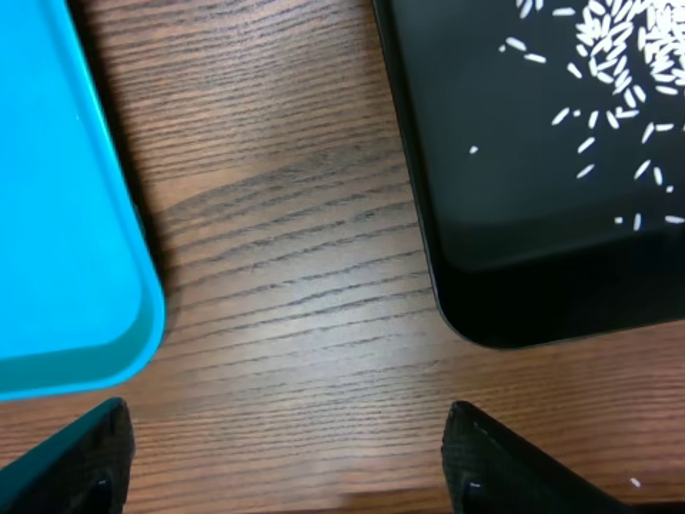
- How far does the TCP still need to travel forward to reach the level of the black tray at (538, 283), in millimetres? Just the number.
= 81
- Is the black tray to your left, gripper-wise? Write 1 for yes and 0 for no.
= 0
